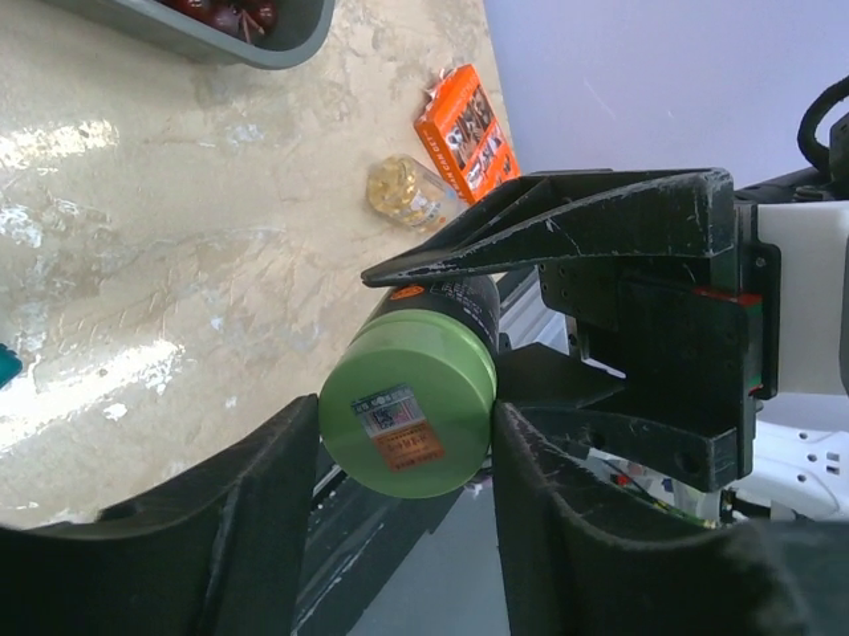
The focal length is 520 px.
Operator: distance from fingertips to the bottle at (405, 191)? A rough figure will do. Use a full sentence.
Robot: From the end effector fingertips to the bottle at (405, 191) it is 29 cm.
